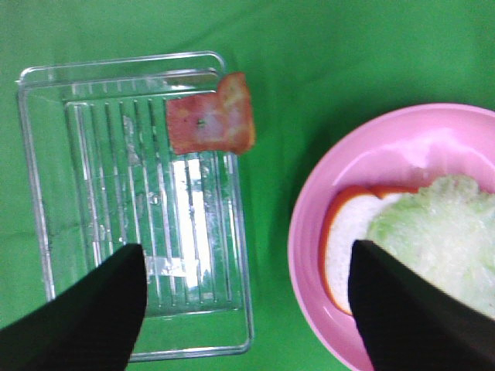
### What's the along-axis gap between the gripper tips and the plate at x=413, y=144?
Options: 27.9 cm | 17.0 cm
17.0 cm

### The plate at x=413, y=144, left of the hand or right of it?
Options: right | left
right

